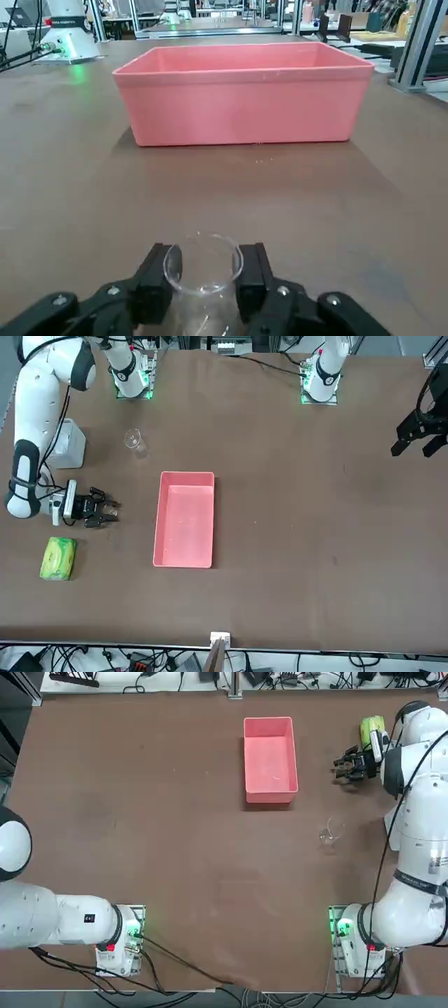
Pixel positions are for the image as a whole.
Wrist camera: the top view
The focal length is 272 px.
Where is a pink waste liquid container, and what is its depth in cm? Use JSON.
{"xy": [241, 104], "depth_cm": 34.0}
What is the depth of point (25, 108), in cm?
55.0
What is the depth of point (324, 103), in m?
0.339
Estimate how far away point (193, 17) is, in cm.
455.4
